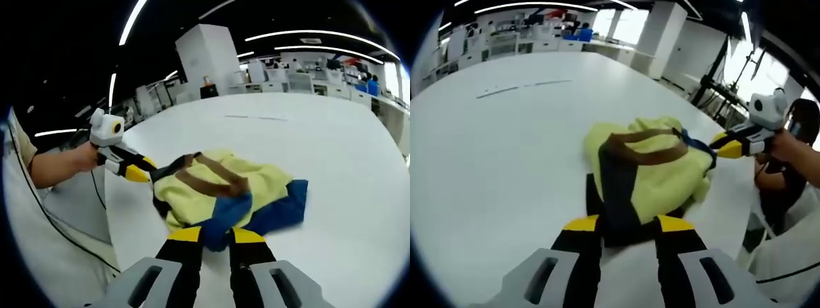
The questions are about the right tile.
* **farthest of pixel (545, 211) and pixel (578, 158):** Pixel (578, 158).
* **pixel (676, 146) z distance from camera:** 191 millimetres.
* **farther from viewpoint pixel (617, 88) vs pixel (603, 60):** Pixel (603, 60).
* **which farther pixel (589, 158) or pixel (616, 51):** Pixel (616, 51).
